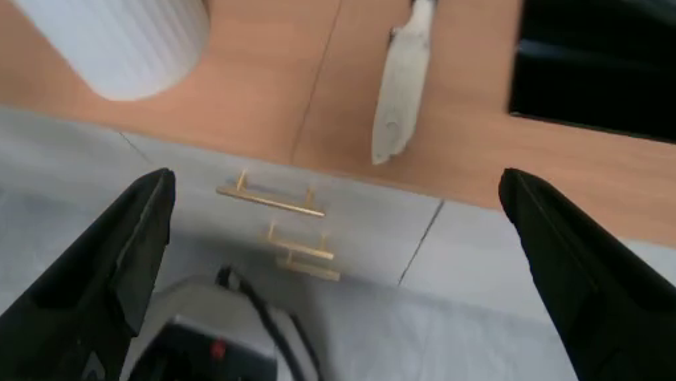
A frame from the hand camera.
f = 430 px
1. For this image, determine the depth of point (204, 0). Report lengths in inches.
19.6 inches
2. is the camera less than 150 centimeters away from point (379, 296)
yes
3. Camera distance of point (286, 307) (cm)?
119.2 centimeters
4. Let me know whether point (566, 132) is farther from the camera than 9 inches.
yes
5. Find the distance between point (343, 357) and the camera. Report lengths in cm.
115.6 centimeters
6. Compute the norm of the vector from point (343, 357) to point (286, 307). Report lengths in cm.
20.4 centimeters
